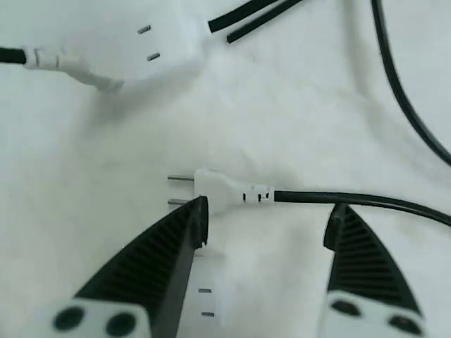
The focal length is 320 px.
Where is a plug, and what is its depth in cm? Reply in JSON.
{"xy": [224, 193], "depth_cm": 16.2}
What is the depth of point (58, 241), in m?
0.193
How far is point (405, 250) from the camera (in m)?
0.145
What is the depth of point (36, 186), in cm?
19.2
